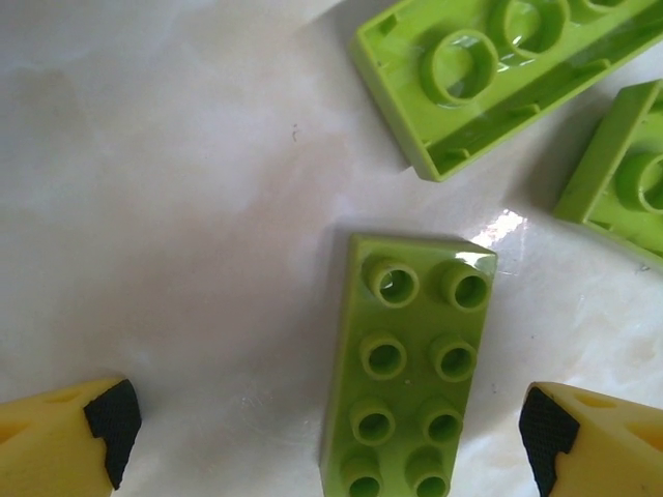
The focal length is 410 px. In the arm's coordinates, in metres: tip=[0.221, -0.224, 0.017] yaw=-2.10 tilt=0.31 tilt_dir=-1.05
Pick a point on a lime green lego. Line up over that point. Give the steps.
Lime green lego: pixel (410, 383)
Where the gripper would land: (328, 400)
Gap right in the picture ≈ 0.019 m
Gap up in the picture ≈ 0.004 m
Picture right, in the arm's axes = (cos(yaw), sin(yaw)) = (cos(-2.10), sin(-2.10)) = (-0.505, -0.863)
Picture up, in the arm's axes = (-sin(yaw), cos(yaw)) = (0.863, -0.505)
Move = gap right × picture right + gap up × picture up = 0.019 × (-0.505, -0.863) + 0.004 × (0.863, -0.505) = (-0.006, -0.018) m
New position = tip + move = (0.221, -0.224) + (-0.006, -0.018) = (0.215, -0.242) m
Length of the move = √((-0.006)² + (-0.018)²) = 0.019 m
Lined up before the move (within 0.02 m)? 0.019 < 0.02, so yes
